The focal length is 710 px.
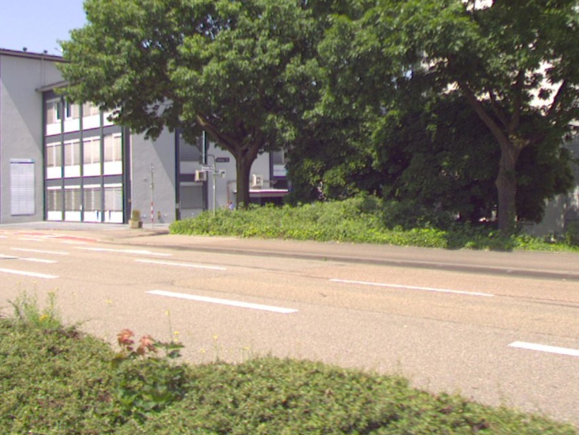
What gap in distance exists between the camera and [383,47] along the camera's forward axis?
726 inches

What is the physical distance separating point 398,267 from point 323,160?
12.0 m

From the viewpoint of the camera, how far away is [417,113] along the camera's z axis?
979 inches

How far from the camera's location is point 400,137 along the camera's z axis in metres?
24.7

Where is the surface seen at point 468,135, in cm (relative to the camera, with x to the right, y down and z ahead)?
(591, -262, 2326)

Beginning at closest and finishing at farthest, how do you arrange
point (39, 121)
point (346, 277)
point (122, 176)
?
point (346, 277)
point (122, 176)
point (39, 121)

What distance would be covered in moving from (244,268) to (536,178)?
11.8m

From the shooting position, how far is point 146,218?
50.7m

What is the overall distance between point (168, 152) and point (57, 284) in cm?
4058

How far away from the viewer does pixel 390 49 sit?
18412 millimetres

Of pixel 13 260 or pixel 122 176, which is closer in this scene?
pixel 13 260

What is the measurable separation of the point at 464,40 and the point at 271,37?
12539 millimetres

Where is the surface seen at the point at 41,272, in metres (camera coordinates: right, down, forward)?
(-5.05, 1.07, 14.42)

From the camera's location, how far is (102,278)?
43.4 feet

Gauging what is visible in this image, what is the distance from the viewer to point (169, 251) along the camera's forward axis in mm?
21612

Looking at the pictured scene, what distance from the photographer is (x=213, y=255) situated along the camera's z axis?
19.5 metres

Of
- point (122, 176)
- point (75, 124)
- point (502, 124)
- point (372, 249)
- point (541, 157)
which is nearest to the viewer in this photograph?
point (372, 249)

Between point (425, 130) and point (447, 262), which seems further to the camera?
point (425, 130)

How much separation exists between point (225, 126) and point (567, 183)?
1558 cm

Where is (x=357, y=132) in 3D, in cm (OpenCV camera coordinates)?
(265, -326, 2756)

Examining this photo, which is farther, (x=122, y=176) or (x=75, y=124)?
(x=75, y=124)

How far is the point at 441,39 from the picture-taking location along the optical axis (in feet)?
51.5

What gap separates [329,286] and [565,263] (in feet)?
20.2
